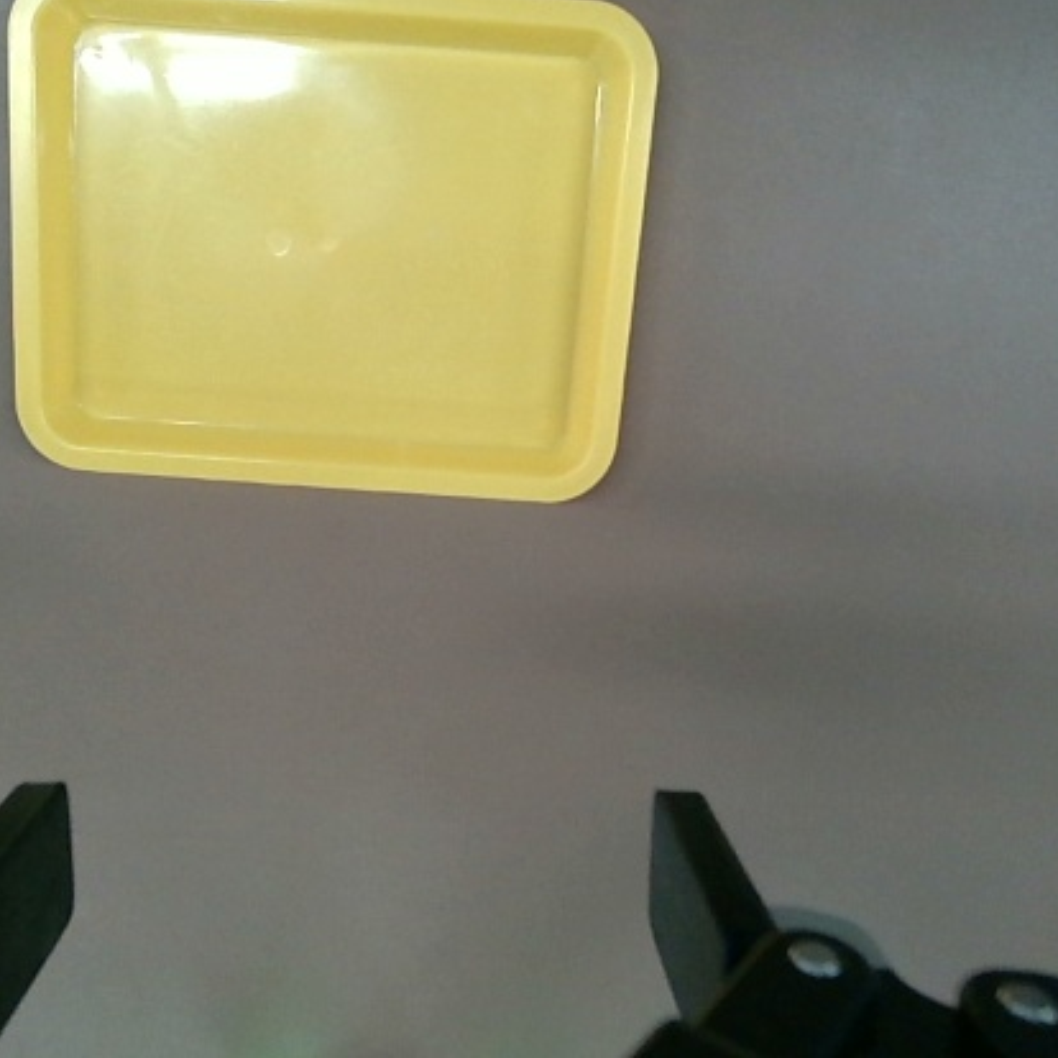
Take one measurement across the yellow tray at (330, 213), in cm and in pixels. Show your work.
Actual size ≈ 33.3 cm
Edges: (13, 211), (635, 254)
Size in the image = sqrt((635 - 13)^2 + (254 - 211)^2) = 623 px
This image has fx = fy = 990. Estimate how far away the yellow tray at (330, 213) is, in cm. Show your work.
Depth = focal length * actual size / size in the image = 990 * 33.3 / 623 = 52.9 cm
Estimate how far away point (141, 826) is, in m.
0.630
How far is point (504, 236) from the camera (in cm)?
55.4
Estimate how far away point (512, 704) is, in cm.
61.0
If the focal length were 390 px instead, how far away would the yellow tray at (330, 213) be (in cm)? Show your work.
Depth = focal length * actual size / size in the image = 390 * 33.3 / 623 = 20.8 cm
